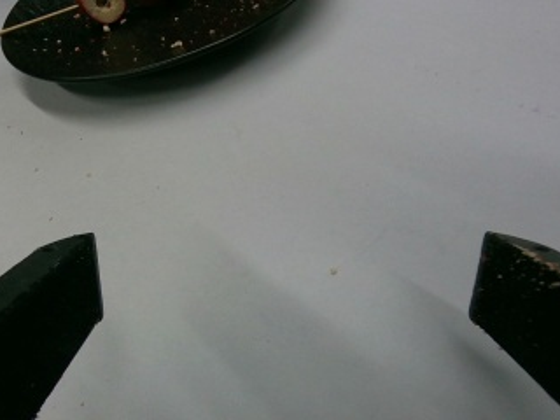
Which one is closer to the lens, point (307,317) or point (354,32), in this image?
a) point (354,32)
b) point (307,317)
b

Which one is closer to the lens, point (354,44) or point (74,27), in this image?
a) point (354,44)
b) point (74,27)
a

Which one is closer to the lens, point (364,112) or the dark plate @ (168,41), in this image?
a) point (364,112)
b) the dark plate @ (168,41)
a

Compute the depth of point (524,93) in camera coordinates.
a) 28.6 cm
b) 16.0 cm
b

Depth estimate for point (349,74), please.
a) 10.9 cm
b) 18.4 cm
b

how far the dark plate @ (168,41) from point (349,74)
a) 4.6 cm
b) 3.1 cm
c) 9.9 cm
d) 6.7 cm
c

